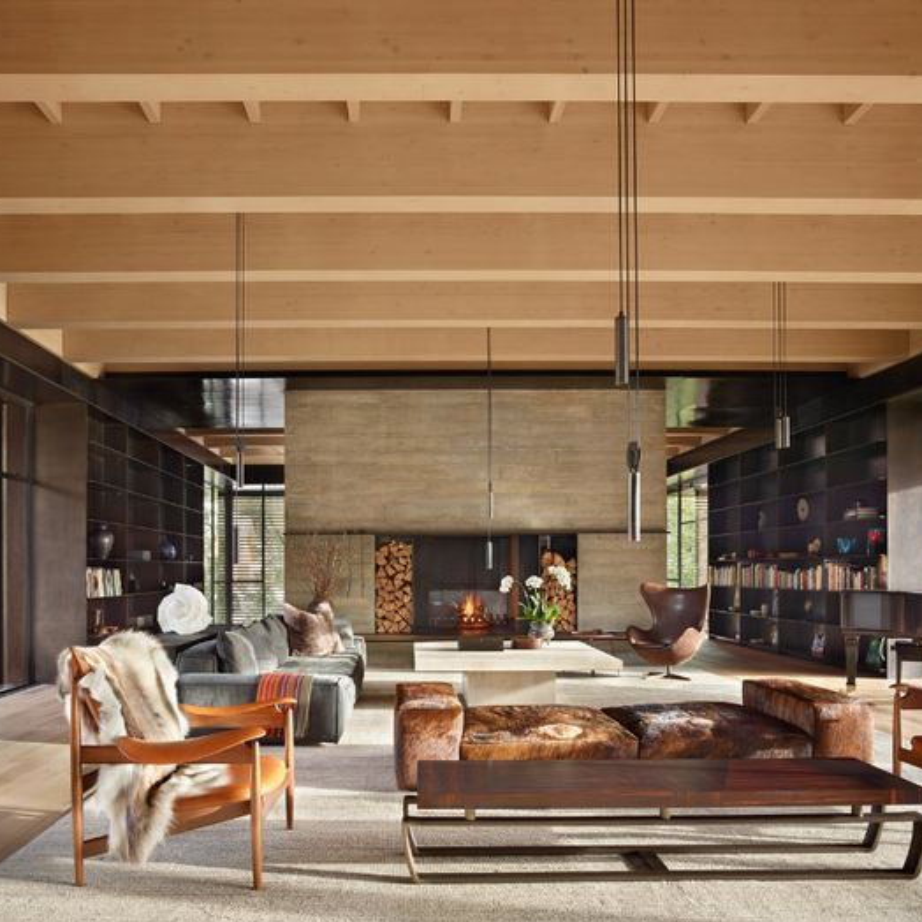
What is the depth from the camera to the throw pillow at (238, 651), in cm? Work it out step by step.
Opposite edges: (238, 629), (239, 674)
Real span across the line of sight ≈ 26.3 cm
Apparent span = √((239 − 238)² + (674 − 629)²) = 45 px
Focal length ≈ 1200 px
Distance from the camera = focal length × real span / apparent span = 1200 × 26.3 / 45 = 701.3 cm
